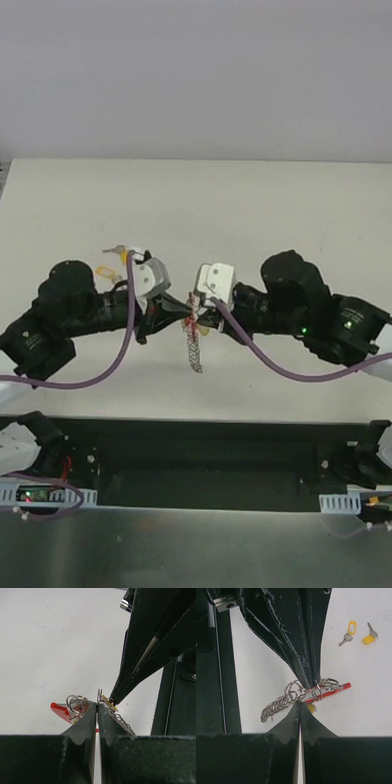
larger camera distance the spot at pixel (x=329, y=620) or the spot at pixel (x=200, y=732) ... the spot at pixel (x=329, y=620)
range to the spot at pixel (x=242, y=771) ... 2.9 cm
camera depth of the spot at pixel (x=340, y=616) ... 47.0 cm
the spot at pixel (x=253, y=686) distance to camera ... 38.6 cm
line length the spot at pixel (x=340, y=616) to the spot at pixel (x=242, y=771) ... 51.6 cm
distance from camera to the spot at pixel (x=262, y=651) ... 41.1 cm
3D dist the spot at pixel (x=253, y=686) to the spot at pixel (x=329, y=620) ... 28.8 cm
